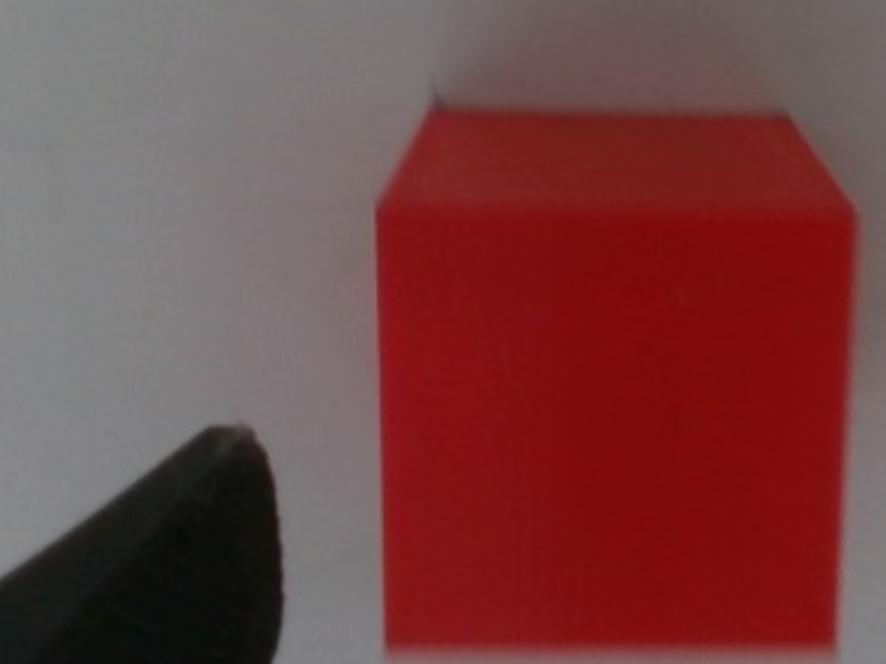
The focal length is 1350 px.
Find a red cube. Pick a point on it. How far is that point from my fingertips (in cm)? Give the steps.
Where the fingertips would meet: at (693, 530), depth ≈ 11.9 cm
Red cube: at (615, 378), depth ≈ 14.6 cm
Forward = object depth - fingertip depth = 14.6 - 11.9 = 2.7 cm
Right of the fingertips ≈ -0.7 cm
Down from the fingertips ≈ -0.9 cm
Distance = sqrt(forward^2 + right^2 + down^2) = sqrt(2.7^2 + (-0.7)^2 + (-0.9)^2) = 2.9 cm
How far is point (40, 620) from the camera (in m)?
0.083
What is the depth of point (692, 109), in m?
0.189
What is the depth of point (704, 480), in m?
0.149
